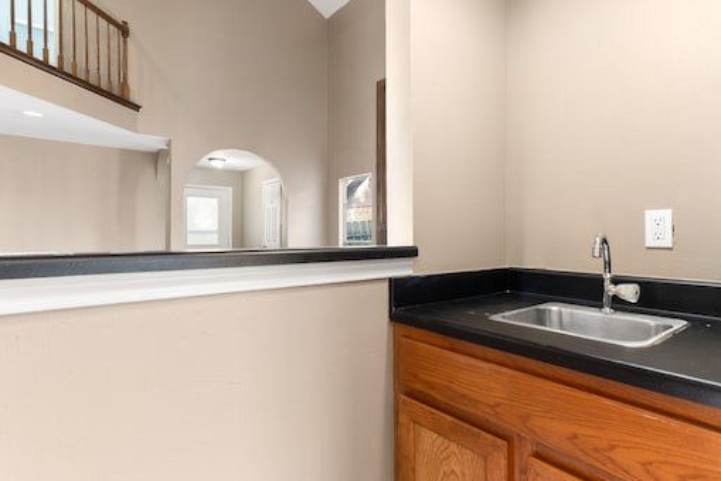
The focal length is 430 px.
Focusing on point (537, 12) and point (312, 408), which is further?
point (537, 12)

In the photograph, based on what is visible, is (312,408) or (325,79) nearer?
(312,408)

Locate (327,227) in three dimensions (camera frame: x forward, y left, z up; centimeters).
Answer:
(505, 37, 16)

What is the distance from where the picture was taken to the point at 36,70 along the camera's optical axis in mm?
3108

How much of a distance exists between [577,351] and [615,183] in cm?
71

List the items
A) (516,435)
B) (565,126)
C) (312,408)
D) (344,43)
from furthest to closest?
1. (344,43)
2. (565,126)
3. (312,408)
4. (516,435)

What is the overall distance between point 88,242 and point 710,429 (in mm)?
5034

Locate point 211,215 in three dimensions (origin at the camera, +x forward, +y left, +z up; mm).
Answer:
(7018, 2351, 404)

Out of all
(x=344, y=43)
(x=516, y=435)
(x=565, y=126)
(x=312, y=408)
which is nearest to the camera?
(x=516, y=435)

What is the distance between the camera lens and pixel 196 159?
443 cm

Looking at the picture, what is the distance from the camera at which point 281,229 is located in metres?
5.31

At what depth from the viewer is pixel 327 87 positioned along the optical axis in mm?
5091

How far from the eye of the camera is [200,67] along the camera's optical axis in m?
4.44

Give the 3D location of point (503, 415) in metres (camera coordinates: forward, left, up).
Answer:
(0.94, -0.32, -0.39)

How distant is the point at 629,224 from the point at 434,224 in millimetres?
589

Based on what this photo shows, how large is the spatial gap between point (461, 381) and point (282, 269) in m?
0.52

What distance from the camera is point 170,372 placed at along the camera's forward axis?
3.07 ft

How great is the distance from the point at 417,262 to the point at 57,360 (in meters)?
0.90

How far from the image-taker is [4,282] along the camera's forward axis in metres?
0.74

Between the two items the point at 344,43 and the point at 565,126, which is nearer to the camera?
the point at 565,126

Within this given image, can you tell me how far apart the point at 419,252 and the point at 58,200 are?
434 cm

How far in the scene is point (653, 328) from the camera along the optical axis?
1.07 meters

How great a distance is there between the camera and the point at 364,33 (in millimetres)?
4393
